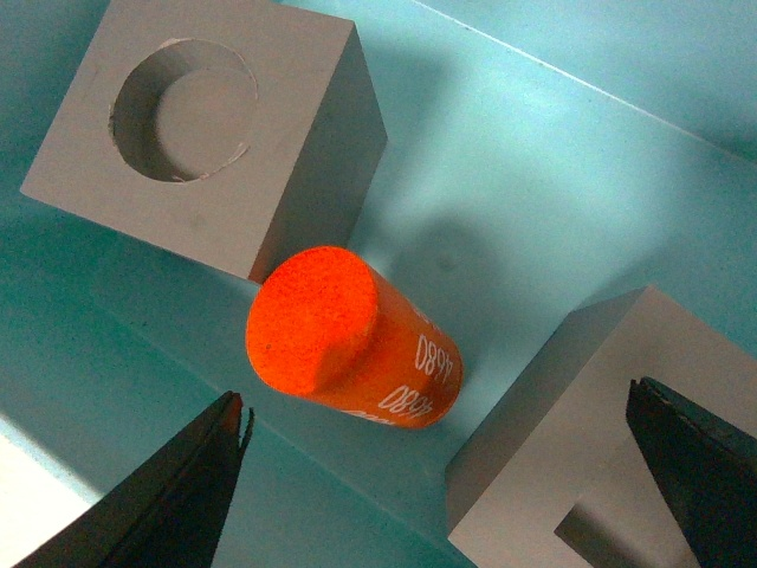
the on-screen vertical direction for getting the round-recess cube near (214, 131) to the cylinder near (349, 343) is down
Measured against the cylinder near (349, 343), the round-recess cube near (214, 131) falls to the left in the image.
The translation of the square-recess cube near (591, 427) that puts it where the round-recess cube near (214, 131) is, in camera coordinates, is 115 mm left, 93 mm up and 37 mm forward.
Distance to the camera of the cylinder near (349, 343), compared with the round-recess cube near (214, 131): closer.
